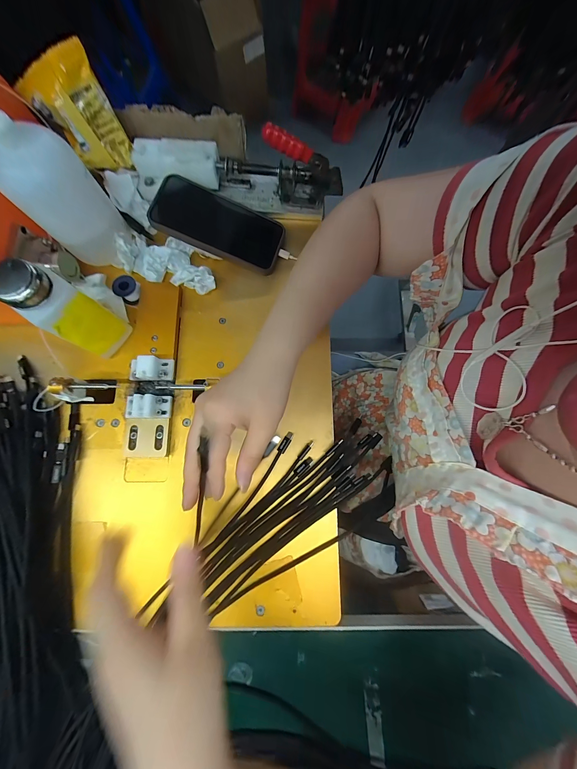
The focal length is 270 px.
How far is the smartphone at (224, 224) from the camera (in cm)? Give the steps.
Edge pixels: (153, 197), (278, 254)
Real span across the view ≈ 17.9 cm
Span in the image = √((278 − 153)² + (254 − 197)²) = 137 px
Distance = focal length × real span ÷ span in the image = 270 × 17.9 ÷ 137 = 35.3 cm
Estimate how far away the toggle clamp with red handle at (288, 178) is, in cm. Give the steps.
Edge pixels: (217, 170), (340, 170)
Real span across the view ≈ 15.6 cm
Span in the image = 340 − 217 = 123 px
Distance = focal length × real span ÷ span in the image = 270 × 15.6 ÷ 123 = 34.2 cm
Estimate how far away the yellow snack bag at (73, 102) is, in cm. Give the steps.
Edge pixels: (52, 45), (114, 170)
Real span across the view ≈ 17.0 cm
Span in the image = √((114 − 52)² + (170 − 45)²) = 140 px
Distance = focal length × real span ÷ span in the image = 270 × 17.0 ÷ 140 = 32.8 cm
